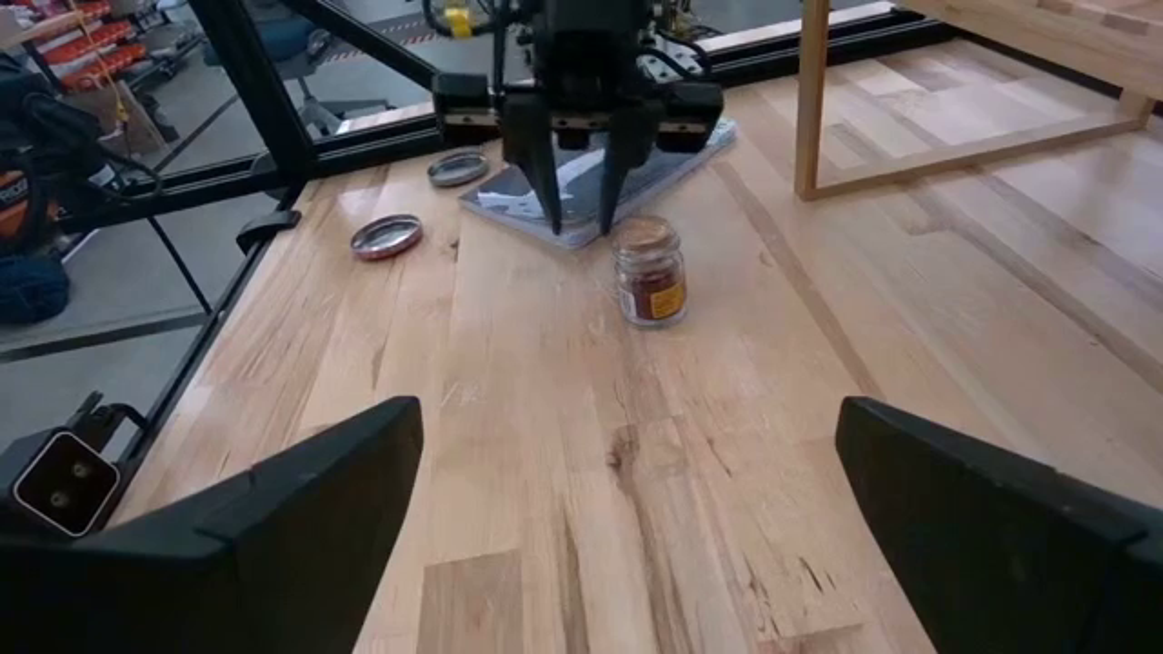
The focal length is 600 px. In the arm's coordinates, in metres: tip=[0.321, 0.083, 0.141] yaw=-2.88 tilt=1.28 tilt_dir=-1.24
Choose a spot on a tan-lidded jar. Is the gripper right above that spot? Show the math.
Tan-lidded jar: at (647, 257)
Where the gripper would land: below the picture
Error right in the picture ~ 0.005 m
Error up in the picture ~ 0.210 m
Picture right, in the arm's axes = (cos(yaw), sin(yaw)) = (cos(-2.88), sin(-2.88)) = (-0.966, -0.259)
Picture up, in the arm's axes = (-sin(yaw), cos(yaw)) = (0.259, -0.966)
Move = error right * picture right + error up * picture up = 0.005 * (-0.966, -0.259) + 0.210 * (0.259, -0.966) = (0.050, -0.204) m
Goal = tip + move = (0.321, 0.083) + (0.050, -0.204) = (0.371, -0.121) m
Distance to move = sqrt(0.050**2 + (-0.204)**2) = 0.210 m
Lined up (within 0.02 m)? 0.210 >= 0.02, so no
